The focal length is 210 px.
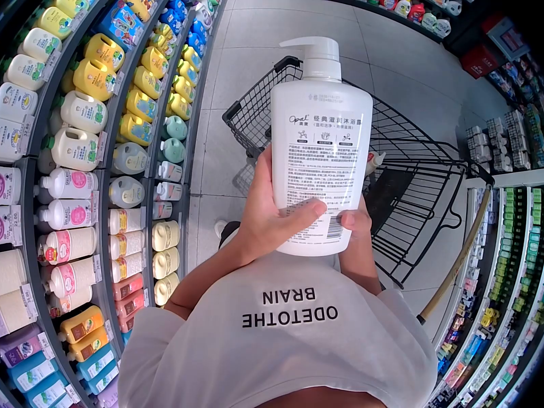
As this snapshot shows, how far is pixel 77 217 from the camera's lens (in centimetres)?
43.8

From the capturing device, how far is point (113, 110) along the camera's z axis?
1.754ft

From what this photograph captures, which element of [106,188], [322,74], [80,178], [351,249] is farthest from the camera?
[106,188]

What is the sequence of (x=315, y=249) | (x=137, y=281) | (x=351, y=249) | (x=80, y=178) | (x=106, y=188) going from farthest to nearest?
1. (x=137, y=281)
2. (x=106, y=188)
3. (x=80, y=178)
4. (x=351, y=249)
5. (x=315, y=249)

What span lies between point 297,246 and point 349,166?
0.350ft

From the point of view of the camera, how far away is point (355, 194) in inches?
8.15

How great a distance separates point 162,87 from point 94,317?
1.102 metres

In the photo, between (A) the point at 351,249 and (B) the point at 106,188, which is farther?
(B) the point at 106,188

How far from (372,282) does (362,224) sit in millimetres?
163

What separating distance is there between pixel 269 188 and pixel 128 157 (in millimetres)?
771

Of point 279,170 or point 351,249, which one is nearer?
point 279,170

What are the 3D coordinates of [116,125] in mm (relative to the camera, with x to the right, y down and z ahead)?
(-550, -294, 556)

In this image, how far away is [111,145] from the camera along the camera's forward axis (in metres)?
0.550

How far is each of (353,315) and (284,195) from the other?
0.490 feet

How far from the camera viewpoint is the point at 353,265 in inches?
11.91

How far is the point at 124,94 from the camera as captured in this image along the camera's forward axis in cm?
56.0

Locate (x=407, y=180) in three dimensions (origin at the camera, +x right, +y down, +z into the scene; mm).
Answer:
(477, -87, 618)

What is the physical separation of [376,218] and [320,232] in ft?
1.663

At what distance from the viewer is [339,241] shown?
0.773 feet

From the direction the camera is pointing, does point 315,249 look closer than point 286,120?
No

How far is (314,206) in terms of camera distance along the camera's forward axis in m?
0.196

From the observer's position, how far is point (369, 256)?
0.307m

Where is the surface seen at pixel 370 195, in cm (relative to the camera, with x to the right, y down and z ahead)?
(37.8, -3.6, 73.6)
